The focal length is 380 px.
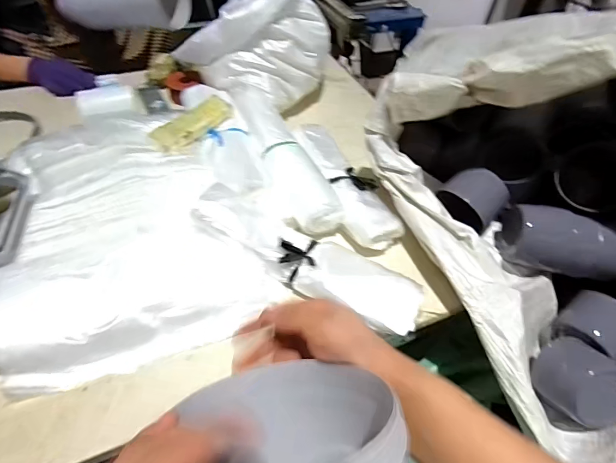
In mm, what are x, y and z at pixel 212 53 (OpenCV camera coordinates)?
(-232, -434, 922)

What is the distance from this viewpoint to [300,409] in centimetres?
28.4

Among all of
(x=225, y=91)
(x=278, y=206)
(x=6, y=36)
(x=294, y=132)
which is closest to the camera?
(x=278, y=206)

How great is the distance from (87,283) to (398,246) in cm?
51.1

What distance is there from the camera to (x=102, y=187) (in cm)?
65.5

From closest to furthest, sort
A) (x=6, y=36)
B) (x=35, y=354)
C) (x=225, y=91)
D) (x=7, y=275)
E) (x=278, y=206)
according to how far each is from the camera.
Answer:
1. (x=35, y=354)
2. (x=7, y=275)
3. (x=278, y=206)
4. (x=225, y=91)
5. (x=6, y=36)

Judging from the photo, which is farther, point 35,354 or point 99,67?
point 99,67

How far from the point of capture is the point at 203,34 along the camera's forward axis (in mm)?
902

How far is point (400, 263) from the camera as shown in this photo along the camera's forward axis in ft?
2.19

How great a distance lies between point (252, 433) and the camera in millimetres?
201

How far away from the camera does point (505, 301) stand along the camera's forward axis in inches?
21.70

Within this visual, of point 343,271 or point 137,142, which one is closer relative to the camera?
point 343,271

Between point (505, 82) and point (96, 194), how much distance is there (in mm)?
669

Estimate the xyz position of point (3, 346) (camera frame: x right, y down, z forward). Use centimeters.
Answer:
(-40.2, 15.1, 49.8)

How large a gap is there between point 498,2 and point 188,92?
7.517ft

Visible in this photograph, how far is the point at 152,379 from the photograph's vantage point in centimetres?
52.1

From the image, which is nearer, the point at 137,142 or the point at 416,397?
the point at 416,397

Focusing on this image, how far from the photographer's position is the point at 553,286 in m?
0.65

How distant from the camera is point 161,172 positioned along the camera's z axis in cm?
68.7

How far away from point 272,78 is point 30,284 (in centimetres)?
64.1

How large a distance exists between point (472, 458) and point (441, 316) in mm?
350

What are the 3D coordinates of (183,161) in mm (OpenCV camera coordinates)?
(-237, -133, 717)

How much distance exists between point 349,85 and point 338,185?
19.69 inches
